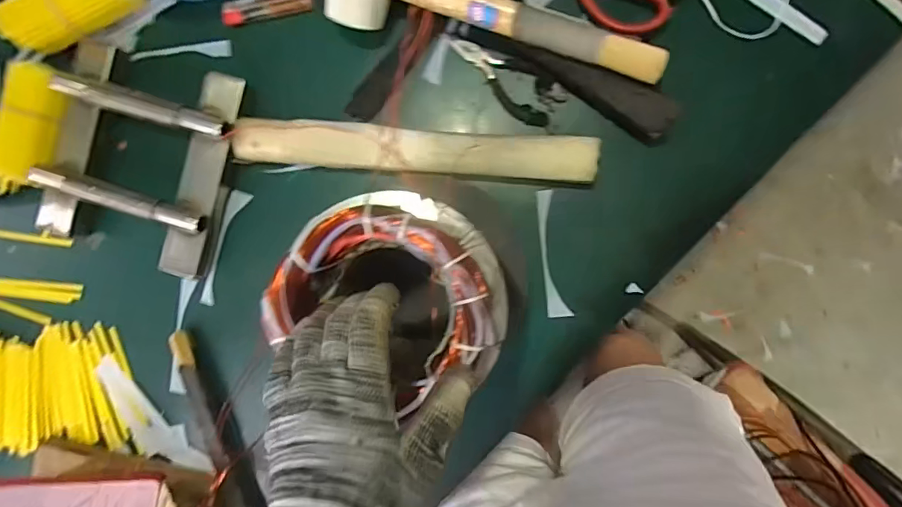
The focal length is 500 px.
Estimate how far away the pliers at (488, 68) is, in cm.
46.1
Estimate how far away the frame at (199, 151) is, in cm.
49.1
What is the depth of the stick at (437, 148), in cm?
46.5
